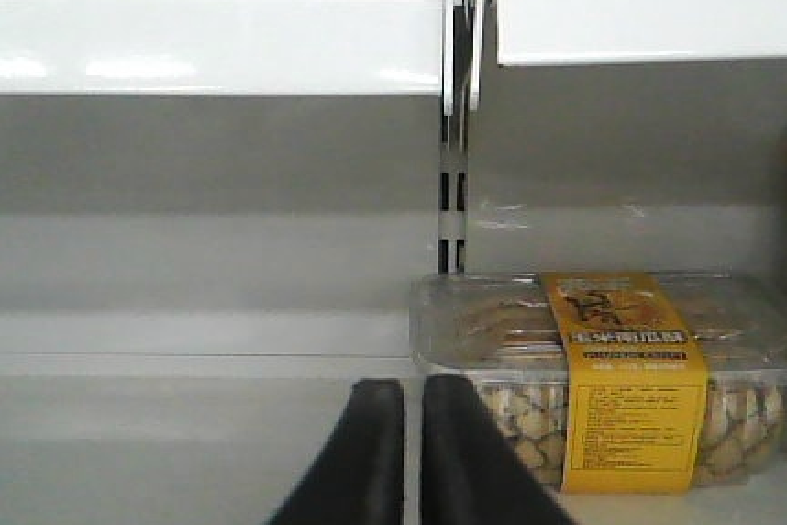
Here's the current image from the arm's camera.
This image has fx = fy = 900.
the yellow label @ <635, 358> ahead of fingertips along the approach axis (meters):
0.323
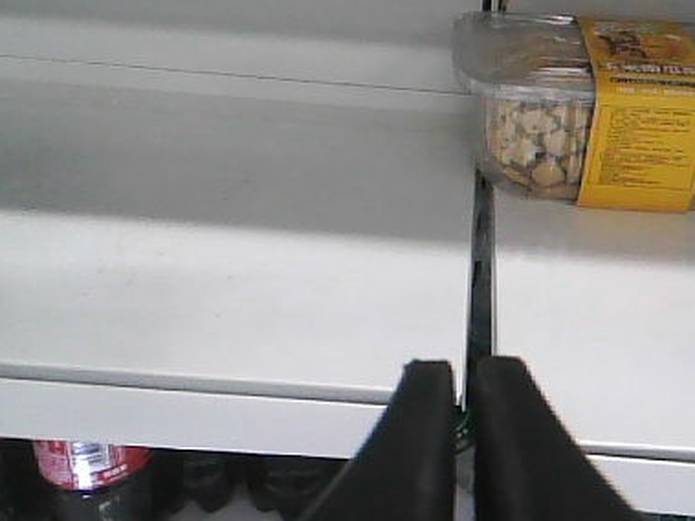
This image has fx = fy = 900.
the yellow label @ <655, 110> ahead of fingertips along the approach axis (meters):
0.413
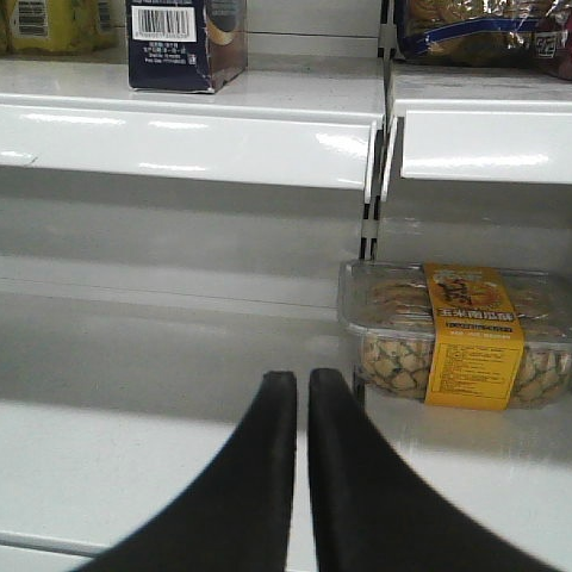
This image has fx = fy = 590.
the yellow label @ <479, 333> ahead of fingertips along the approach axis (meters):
0.341
